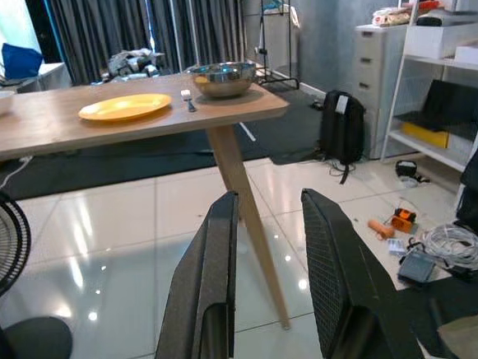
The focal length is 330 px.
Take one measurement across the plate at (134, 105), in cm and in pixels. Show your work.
Physical span ~ 20.3 cm
Edge pixels: (80, 116), (171, 98)
Span in the image = sqrt((171 - 80)**2 + (116 - 98)**2) = 93 px
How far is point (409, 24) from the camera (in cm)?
163.2
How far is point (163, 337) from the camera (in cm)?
6.1
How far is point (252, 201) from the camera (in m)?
0.848
